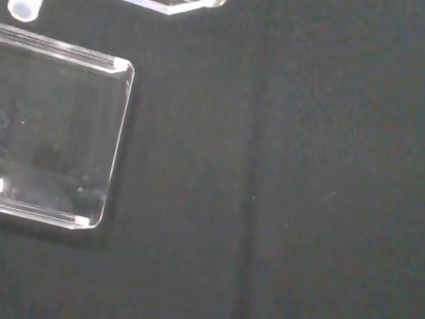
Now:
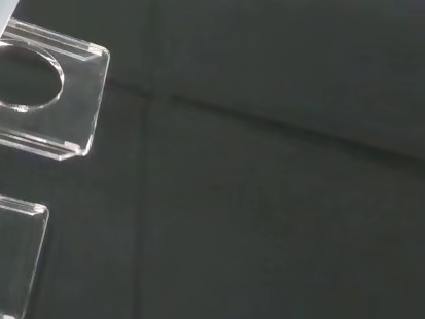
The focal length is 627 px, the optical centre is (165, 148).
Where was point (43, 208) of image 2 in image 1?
[127, 64]
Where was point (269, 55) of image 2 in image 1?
out of view
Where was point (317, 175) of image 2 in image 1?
out of view
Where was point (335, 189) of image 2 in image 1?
out of view
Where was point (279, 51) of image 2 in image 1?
out of view
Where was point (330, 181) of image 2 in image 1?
out of view
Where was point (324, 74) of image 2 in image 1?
out of view
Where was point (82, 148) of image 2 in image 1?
out of view
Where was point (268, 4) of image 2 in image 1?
out of view
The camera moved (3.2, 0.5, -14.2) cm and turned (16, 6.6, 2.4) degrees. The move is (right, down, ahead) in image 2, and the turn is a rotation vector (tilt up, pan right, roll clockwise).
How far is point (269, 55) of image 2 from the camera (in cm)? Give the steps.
Match in image 1: out of view, so can't triangulate
Depth by eye ≈ 70.5 cm
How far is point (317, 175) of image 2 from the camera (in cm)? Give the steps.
Match in image 1: out of view, so can't triangulate
Depth by eye ≈ 61.3 cm
